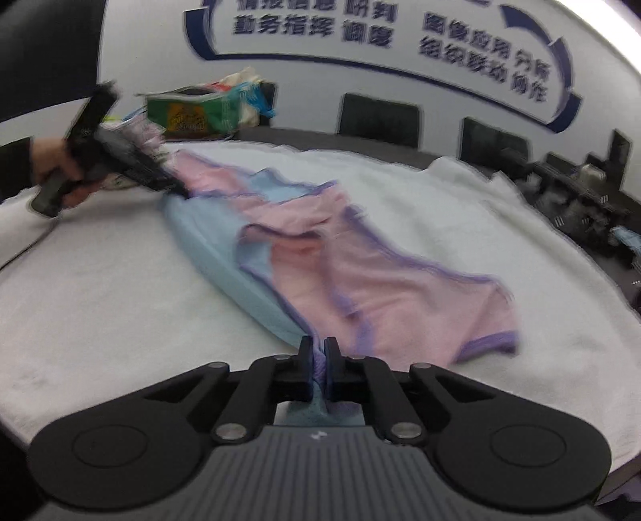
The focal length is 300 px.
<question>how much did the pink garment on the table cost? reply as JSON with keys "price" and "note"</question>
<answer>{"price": null, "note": "can't tell the price from a photo"}</answer>
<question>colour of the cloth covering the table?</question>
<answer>white</answer>
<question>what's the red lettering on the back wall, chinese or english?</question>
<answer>The lettering is Chinese, but it's dark blue-grey rather than red.</answer>
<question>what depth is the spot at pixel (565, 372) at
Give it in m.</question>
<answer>Estimated at 0.171 m.</answer>
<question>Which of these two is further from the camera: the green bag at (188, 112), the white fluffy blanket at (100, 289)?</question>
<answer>The green bag is the more distant one.</answer>
